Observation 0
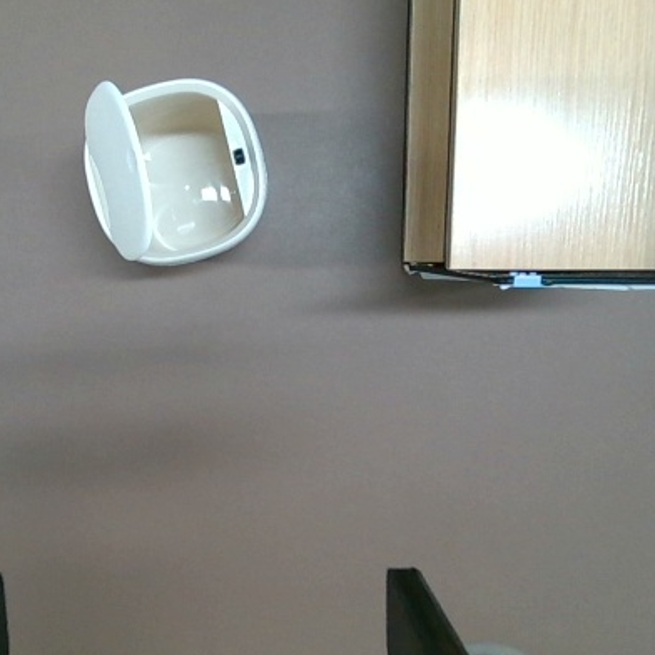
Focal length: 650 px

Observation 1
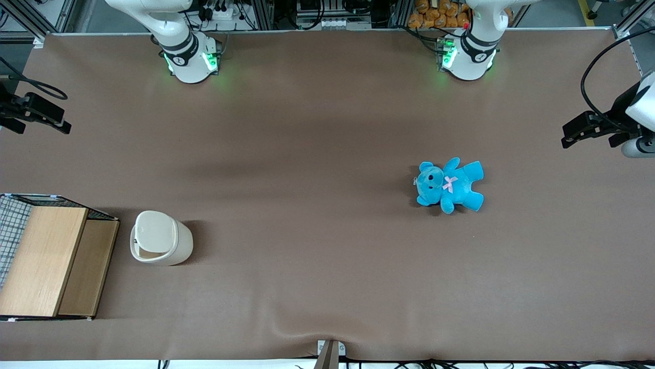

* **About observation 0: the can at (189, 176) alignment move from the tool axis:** 3.8 cm to the left, 14.5 cm up
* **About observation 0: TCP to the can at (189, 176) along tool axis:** 42.0 cm
